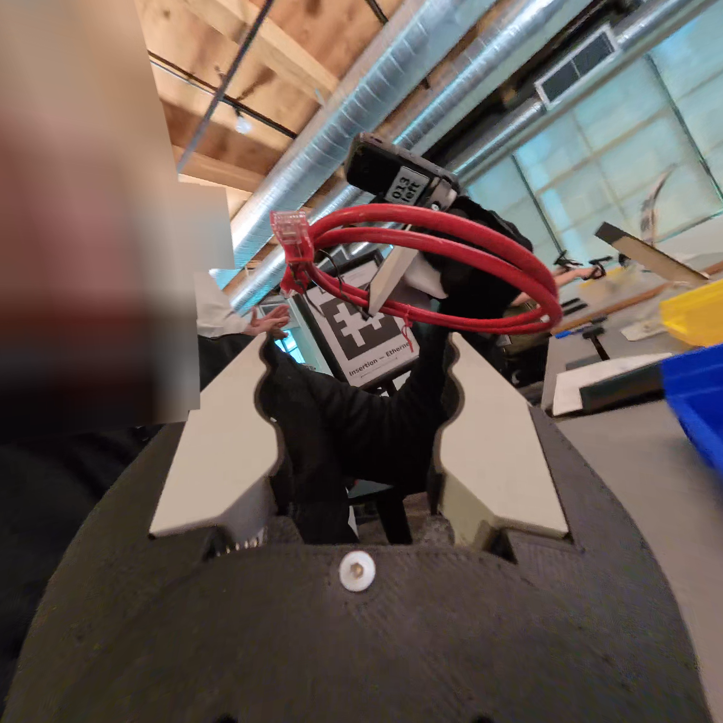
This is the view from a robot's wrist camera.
### is the camera less than 0.29 m away from pixel column 649, row 455
no

### Pixel column 345, row 83 or pixel column 223, row 479: which one is farther away from the camera?
pixel column 345, row 83

### the depth at pixel column 32, row 612 (metres)? A rough figure will do.
0.2

### Is the camera closer to pixel column 458, row 19 than to pixel column 498, row 43?
yes

### how far pixel column 498, row 43 from pixel column 32, row 612
Measure in metres. A rough figure will do.
3.8

